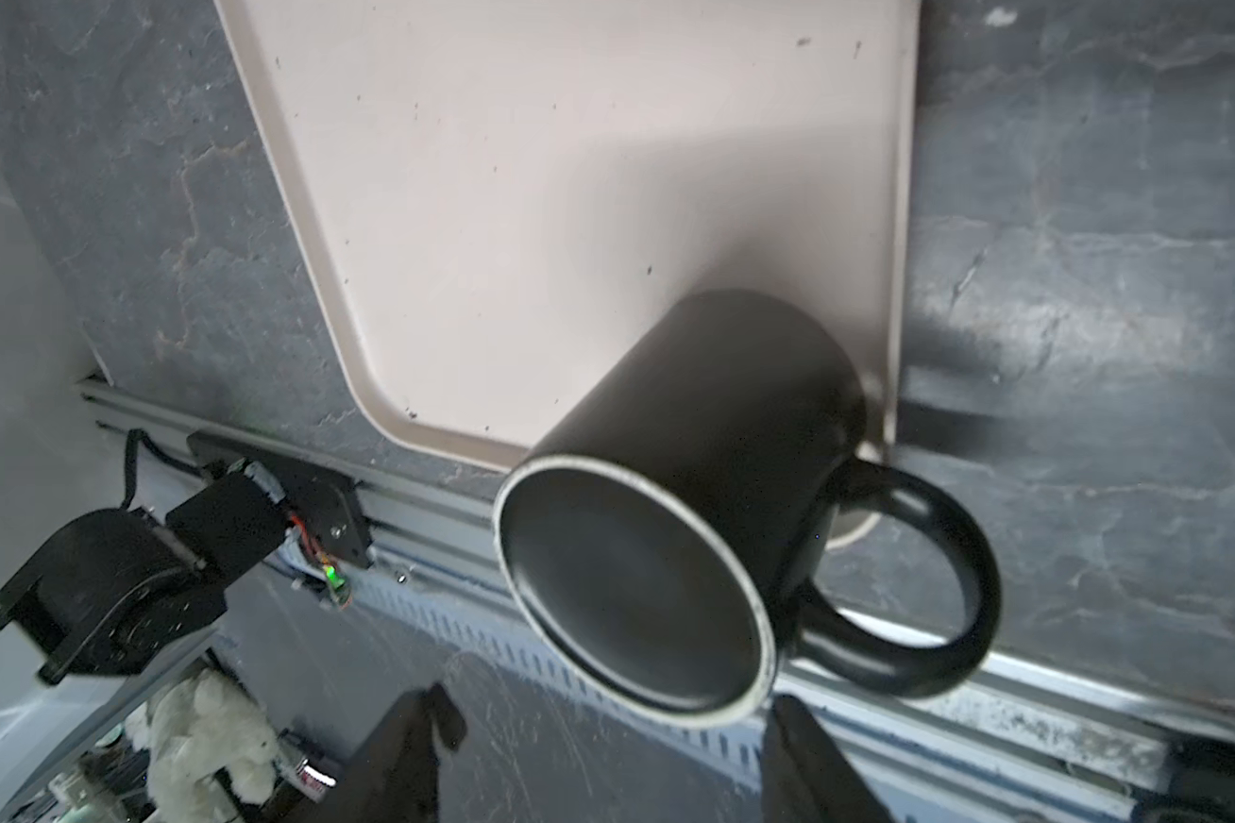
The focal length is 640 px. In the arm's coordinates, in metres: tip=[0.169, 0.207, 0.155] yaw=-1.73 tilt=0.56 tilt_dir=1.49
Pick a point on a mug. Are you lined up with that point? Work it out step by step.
Mug: pixel (668, 509)
Going straight down, the gripper lands at: (790, 392)
Gap right in the image ~ -0.011 m
Gap up in the image ~ -0.005 m
Image right, in the arm's axes = (cos(yaw), sin(yaw)) = (cos(-1.73), sin(-1.73)) = (-0.159, -0.987)
Image up, in the arm's axes = (-sin(yaw), cos(yaw)) = (0.987, -0.159)
Move = gap right * image right + gap up * image up = -0.011 * (-0.159, -0.987) + (-0.005) * (0.987, -0.159) = (-0.003, 0.012) m
Goal = tip + move = (0.169, 0.207) + (-0.003, 0.012) = (0.166, 0.219) m
Distance to move = sqrt((-0.003)**2 + 0.012**2) = 0.012 m
Lined up (within 0.02 m)? 0.012 < 0.02, so yes
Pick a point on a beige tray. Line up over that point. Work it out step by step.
Beige tray: pixel (566, 9)
Going straight down, the gripper lands at: (790, 392)
Gap right in the image ~ -0.096 m
Gap up in the image ~ 0.082 m
Image right, in the arm's axes = (cos(yaw), sin(yaw)) = (cos(-1.73), sin(-1.73)) = (-0.159, -0.987)
Image up, in the arm's axes = (-sin(yaw), cos(yaw)) = (0.987, -0.159)
Move = gap right * image right + gap up * image up = -0.096 * (-0.159, -0.987) + 0.082 * (0.987, -0.159) = (0.096, 0.082) m
Goal = tip + move = (0.169, 0.207) + (0.096, 0.082) = (0.265, 0.289) m
Distance to move = sqrt(0.096**2 + 0.082**2) = 0.126 m
Lined up already (within 0.02 m)? 0.126 >= 0.02, so no
